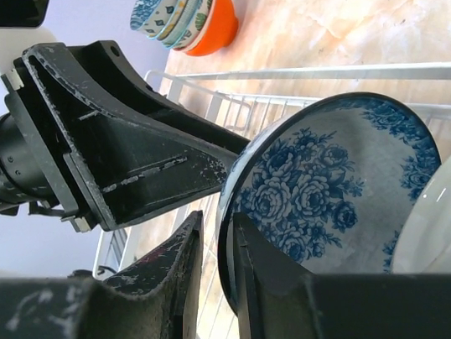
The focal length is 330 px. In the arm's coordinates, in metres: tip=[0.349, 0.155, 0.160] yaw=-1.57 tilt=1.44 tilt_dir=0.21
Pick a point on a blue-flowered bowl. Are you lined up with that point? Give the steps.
Blue-flowered bowl: at (330, 181)
Where the gripper would land if lowered straight down: (403, 252)
Offset right in the image ~ 0.024 m (measured in the arm's xy plane; from this camera angle, the point appears left of the landing spot)
Offset up in the image ~ 0.020 m
Image right, in the arm's axes = (cos(yaw), sin(yaw)) = (cos(-1.57), sin(-1.57)) = (0.001, -1.000)
Image up, in the arm's axes = (-sin(yaw), cos(yaw)) = (1.000, 0.001)
Move = offset right * image right + offset up * image up = 0.024 * (0.001, -1.000) + 0.020 * (1.000, 0.001) = (0.020, -0.024) m
Goal = tip + move = (0.349, 0.155) + (0.020, -0.024) = (0.369, 0.131) m
Distance to move = sqrt(0.020**2 + (-0.024)**2) = 0.031 m
Lined up (within 0.02 m)? 0.031 >= 0.02, so no
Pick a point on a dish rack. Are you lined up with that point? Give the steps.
Dish rack: at (245, 113)
Where the gripper would land if lowered straight down: (403, 252)
Offset right in the image ~ -0.167 m
Offset up in the image ~ 0.213 m
Image right, in the arm's axes = (cos(yaw), sin(yaw)) = (cos(-1.57), sin(-1.57)) = (0.001, -1.000)
Image up, in the arm's axes = (-sin(yaw), cos(yaw)) = (1.000, 0.001)
Move = offset right * image right + offset up * image up = -0.167 * (0.001, -1.000) + 0.213 * (1.000, 0.001) = (0.213, 0.167) m
Goal = tip + move = (0.349, 0.155) + (0.213, 0.167) = (0.562, 0.322) m
Distance to move = sqrt(0.213**2 + 0.167**2) = 0.271 m
Lined up (within 0.02 m)? 0.271 >= 0.02, so no
